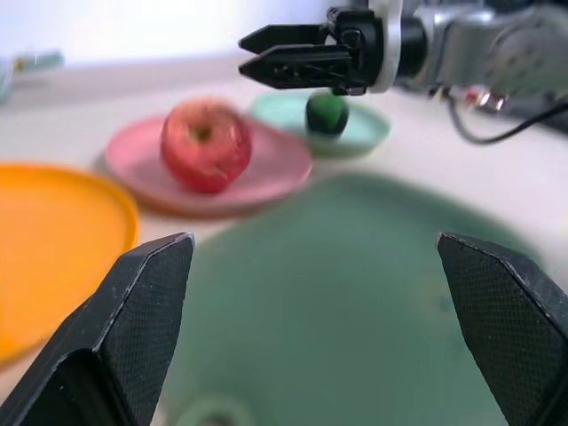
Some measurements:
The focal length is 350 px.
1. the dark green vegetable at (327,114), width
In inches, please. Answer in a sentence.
The real-world width of the dark green vegetable at (327,114) is close to 2.1 in.
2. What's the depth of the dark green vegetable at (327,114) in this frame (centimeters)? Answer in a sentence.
The dark green vegetable at (327,114) lies at roughly 43.4 cm from the camera.
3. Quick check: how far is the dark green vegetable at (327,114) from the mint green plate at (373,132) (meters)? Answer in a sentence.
The straight-line distance between the dark green vegetable at (327,114) and the mint green plate at (373,132) is 0.093 m.
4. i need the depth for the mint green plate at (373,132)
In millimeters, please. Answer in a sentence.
In this image, the depth of the mint green plate at (373,132) is roughly 491 mm.
